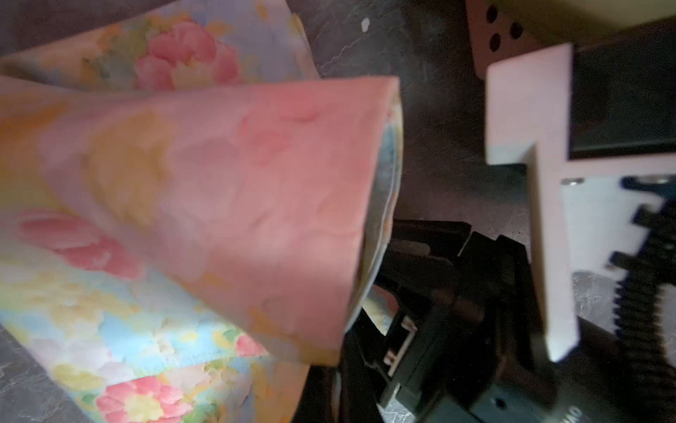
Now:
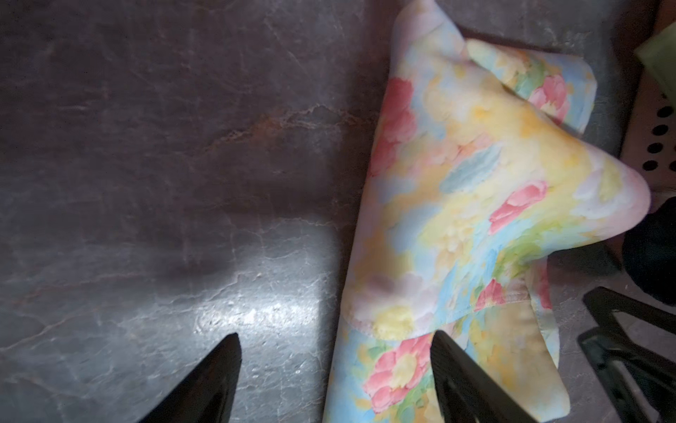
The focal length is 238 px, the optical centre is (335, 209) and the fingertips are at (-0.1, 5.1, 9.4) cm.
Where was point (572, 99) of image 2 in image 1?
[231, 37]
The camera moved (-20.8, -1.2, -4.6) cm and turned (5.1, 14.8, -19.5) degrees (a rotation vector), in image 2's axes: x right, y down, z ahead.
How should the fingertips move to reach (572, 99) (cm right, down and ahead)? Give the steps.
Same point in image 1: (231, 37)
Lens distortion: small
With the camera's turn undone = (231, 37) rotated by (-5.1, -14.8, 19.5) degrees = (227, 13)
Disparity in x = 227 - 572 = -345 px
Pixels from centre = 227 - 335 = -108 px
Depth = (focal length * move right - pixels from centre * move ahead) / disparity = (238 * (-20.8) - (-108) * (-4.6)) / (-345) = (-4950.4 - 496.8) / (-345) = -5447.2 / (-345) = 15.8 cm
Right of the camera ~ 15.8 cm
Down from the camera ~ -6.9 cm
Offset = (right, down, depth) - fingertips = (15.8, -6.9, 15.8) - (-0.1, 5.1, 9.4) = (15.9, -12.0, 6.4) cm
If I closed now, would that point be between the fingertips? no
